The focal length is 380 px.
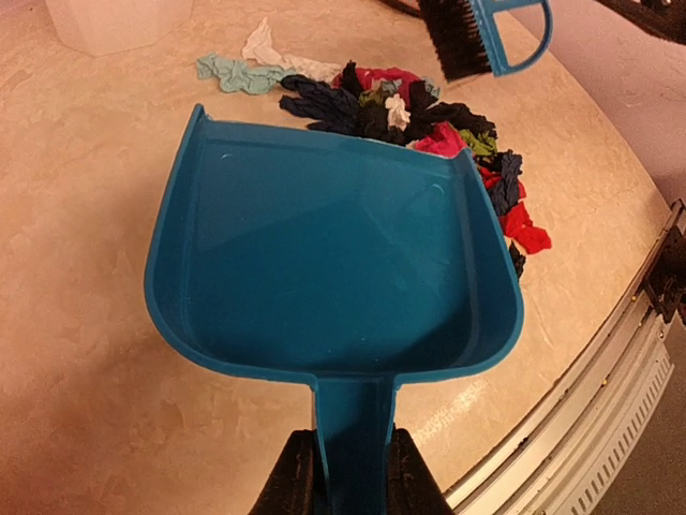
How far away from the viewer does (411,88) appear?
0.308 m

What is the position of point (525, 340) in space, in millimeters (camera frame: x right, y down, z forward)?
(153, 69, 289)

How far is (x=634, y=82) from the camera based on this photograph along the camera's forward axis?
0.482 meters

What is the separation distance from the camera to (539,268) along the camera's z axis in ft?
1.059

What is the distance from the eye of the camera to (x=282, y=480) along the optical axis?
6.9 cm

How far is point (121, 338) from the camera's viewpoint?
0.212 meters

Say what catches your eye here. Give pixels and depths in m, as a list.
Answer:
- scraps (418, 119): 0.304 m
- pan (333, 259): 0.128 m

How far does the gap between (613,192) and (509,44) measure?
28.2 cm

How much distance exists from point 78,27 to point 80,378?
12.39 inches

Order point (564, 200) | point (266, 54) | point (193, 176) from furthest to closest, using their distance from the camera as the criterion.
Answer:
1. point (564, 200)
2. point (266, 54)
3. point (193, 176)

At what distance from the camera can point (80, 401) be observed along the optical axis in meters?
0.188

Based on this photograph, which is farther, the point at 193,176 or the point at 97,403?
the point at 97,403

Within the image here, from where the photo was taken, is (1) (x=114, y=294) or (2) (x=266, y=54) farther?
(2) (x=266, y=54)

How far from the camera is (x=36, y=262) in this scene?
211 mm

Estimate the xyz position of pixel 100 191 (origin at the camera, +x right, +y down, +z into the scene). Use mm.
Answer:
(-185, -50, 244)

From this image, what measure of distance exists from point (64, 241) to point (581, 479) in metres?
0.460

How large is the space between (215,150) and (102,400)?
175 millimetres

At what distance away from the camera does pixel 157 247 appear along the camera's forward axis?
0.316 feet
